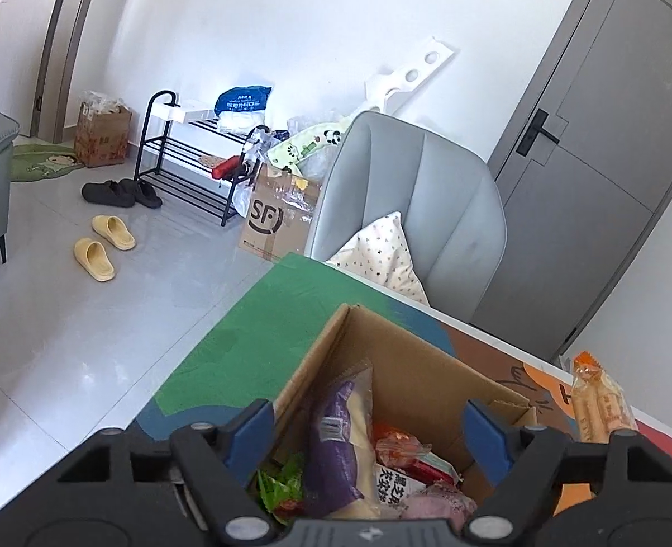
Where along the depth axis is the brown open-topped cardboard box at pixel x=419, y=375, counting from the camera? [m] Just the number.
0.27

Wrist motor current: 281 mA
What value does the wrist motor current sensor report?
The wrist motor current sensor reports 281 mA.

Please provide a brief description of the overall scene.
The photo shows an indoor room with a glossy tiled floor, white walls and a grey door. In the foreground, dark gripper parts with blue pads are positioned at an open cardboard box of packaged items on a colourful table. A grey padded chair with a patterned cushion stands behind the table, and a black rack, boxes and footwear are visible farther back.

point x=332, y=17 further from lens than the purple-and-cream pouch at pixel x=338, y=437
yes

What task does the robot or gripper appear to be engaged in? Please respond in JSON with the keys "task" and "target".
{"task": "packing or unpacking packaged items", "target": "cardboard box on the table"}

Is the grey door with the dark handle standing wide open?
No, the grey door with the dark handle is closed.

